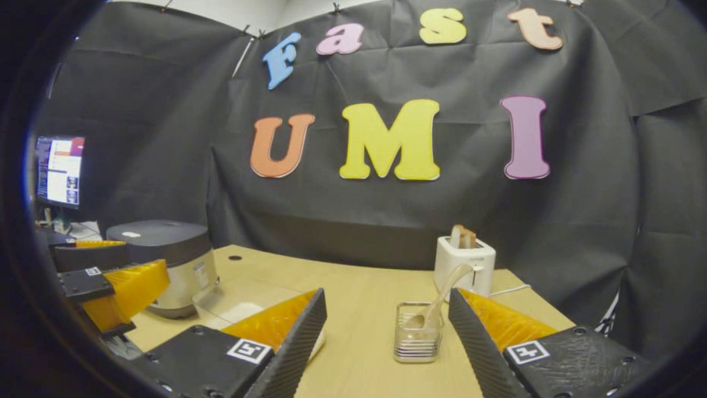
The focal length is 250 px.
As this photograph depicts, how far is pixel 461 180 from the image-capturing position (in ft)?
2.333

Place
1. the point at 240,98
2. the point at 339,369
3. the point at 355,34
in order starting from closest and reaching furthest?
the point at 339,369 < the point at 355,34 < the point at 240,98

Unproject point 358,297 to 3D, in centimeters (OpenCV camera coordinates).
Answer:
(0.7, 28.0, 59.1)

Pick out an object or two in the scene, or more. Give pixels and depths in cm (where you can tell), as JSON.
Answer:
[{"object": "wire chopstick holder", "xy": [418, 341]}, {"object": "rice cooker", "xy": [188, 280], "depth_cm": 37.7}, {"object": "wooden spoon", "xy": [434, 308], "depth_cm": 35.7}]

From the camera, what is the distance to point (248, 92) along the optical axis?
1148 millimetres

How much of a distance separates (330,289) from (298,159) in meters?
0.583

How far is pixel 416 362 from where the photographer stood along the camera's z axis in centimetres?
30.6

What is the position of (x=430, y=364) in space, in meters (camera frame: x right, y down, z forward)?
(0.109, 0.293, 0.296)

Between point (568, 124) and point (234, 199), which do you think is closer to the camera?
point (568, 124)

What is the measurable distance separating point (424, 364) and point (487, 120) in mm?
755

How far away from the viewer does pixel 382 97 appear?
837 mm

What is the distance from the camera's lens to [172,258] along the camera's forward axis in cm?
34.8

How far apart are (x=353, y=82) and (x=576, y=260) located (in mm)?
1094

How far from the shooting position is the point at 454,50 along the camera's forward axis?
2.373 feet

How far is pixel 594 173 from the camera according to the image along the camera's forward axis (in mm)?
520

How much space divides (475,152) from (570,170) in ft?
1.096

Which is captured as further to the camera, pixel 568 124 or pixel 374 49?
pixel 374 49

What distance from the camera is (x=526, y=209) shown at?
646 mm
